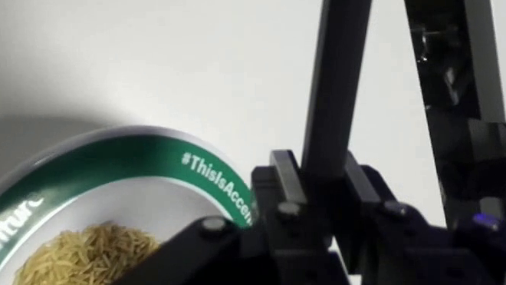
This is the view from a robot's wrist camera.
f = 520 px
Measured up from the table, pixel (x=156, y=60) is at 0.0 cm.
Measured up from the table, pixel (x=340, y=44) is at 13.0 cm.
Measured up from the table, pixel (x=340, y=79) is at 12.9 cm.
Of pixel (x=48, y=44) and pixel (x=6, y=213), pixel (x=6, y=213) is higher.
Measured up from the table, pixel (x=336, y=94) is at 12.7 cm.
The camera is 21.2 cm above the table.
